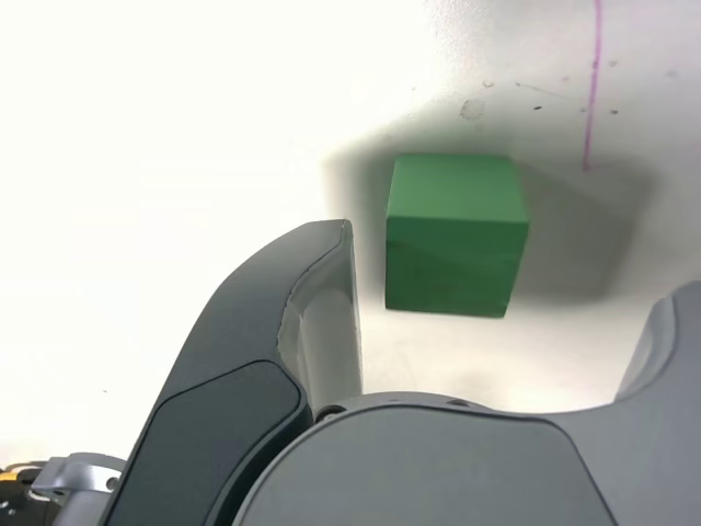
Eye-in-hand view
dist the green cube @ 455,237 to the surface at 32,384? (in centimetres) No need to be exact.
35 centimetres.
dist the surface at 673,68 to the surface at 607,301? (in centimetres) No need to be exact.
10 centimetres.
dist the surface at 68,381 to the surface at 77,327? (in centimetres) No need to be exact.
8 centimetres.
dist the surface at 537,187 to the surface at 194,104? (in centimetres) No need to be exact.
13 centimetres.
